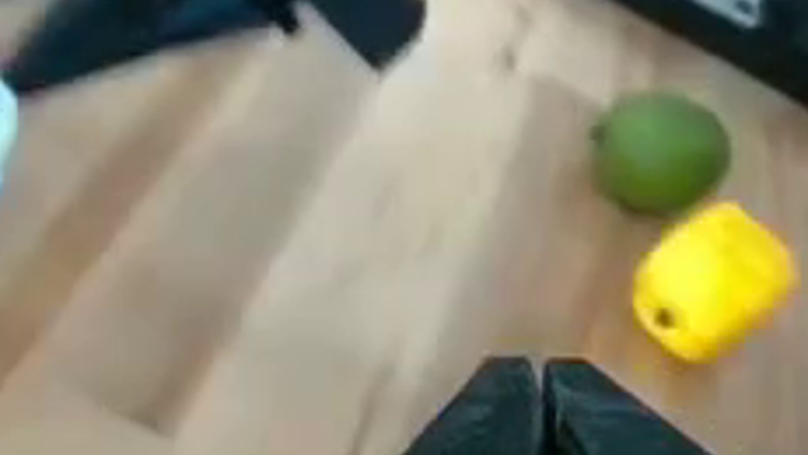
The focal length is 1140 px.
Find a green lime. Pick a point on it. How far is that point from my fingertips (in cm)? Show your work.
Where the fingertips would meet: at (549, 418), depth ≈ 11.0 cm
Green lime: at (659, 138), depth ≈ 42.6 cm
Forward = object depth - fingertip depth = 42.6 - 11.0 = 31.6 cm
Right of the fingertips ≈ 7.1 cm
Down from the fingertips ≈ -5.0 cm
Distance = √(forward² + right² + down²) = √(31.6² + 7.1² + (-5.0)²) = 32.8 cm
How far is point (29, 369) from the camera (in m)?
0.29
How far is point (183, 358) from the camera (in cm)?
31.3
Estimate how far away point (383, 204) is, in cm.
38.8
